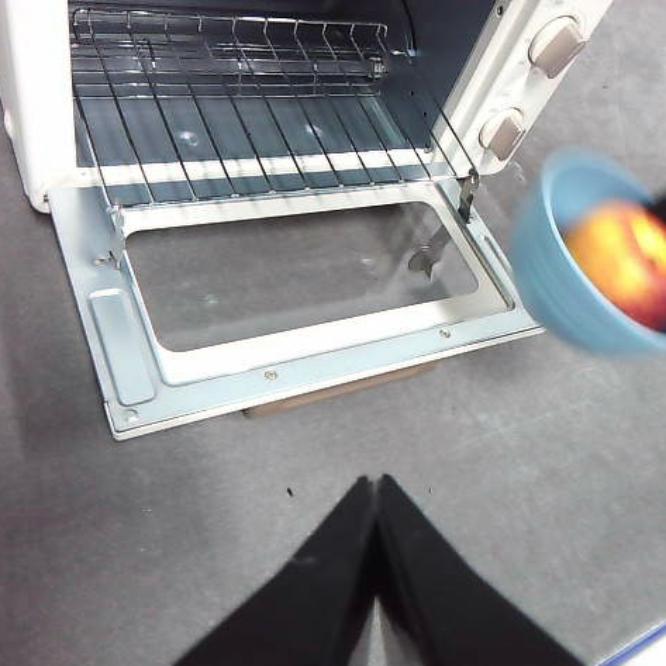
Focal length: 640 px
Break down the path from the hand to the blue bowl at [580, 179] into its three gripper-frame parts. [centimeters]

Right: 12.6 cm, up: 2.4 cm and forward: 30.5 cm.

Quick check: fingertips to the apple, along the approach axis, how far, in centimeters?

25.8 cm.

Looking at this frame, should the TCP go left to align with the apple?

No.

